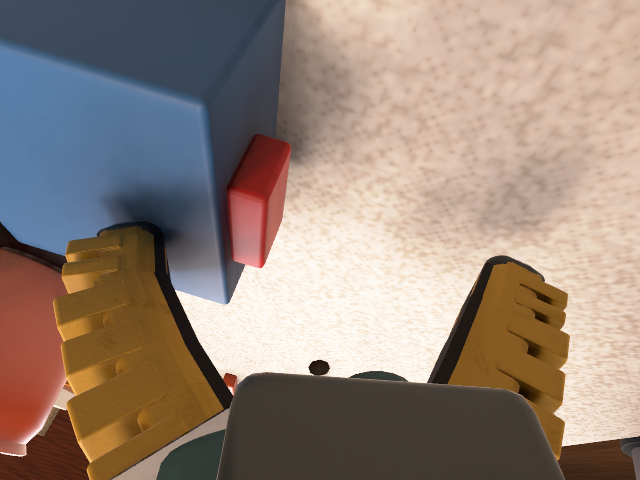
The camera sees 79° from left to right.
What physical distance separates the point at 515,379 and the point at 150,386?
78mm

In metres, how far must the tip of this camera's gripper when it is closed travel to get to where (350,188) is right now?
0.050

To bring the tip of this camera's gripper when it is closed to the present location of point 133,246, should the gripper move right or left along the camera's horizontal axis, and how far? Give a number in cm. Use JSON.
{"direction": "left", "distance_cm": 5.1}

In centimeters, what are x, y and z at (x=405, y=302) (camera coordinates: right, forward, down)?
(5.1, 23.2, 3.7)

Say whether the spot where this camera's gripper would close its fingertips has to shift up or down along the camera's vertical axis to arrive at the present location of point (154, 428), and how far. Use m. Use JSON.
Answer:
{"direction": "down", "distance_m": 0.021}

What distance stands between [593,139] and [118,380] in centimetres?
14.3

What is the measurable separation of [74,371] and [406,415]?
69mm

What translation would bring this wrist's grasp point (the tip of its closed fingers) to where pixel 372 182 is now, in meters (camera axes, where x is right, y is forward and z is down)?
(0.021, 0.028, -0.036)

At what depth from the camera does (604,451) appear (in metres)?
2.936

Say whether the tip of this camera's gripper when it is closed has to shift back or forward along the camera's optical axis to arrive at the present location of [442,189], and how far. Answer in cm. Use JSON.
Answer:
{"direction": "forward", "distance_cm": 2.1}

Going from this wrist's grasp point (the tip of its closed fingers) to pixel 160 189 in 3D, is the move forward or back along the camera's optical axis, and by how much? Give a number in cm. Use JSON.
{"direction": "back", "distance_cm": 2.9}

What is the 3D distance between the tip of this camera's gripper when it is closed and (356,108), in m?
0.058

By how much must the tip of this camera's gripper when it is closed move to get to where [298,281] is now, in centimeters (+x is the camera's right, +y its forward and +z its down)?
(-1.4, 11.5, 1.3)

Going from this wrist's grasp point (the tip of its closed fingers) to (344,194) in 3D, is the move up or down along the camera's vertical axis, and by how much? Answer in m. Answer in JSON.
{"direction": "up", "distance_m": 0.033}

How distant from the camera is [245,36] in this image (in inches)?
3.47

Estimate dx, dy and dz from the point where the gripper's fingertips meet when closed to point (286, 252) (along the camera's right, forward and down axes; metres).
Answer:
(-0.019, 0.090, -0.006)

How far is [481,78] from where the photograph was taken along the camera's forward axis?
0.112 meters

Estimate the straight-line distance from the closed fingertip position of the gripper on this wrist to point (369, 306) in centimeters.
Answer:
12.6

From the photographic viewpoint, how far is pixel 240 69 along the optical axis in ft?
0.287

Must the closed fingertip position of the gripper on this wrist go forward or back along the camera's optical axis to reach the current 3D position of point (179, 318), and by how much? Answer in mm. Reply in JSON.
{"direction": "back", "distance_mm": 37}
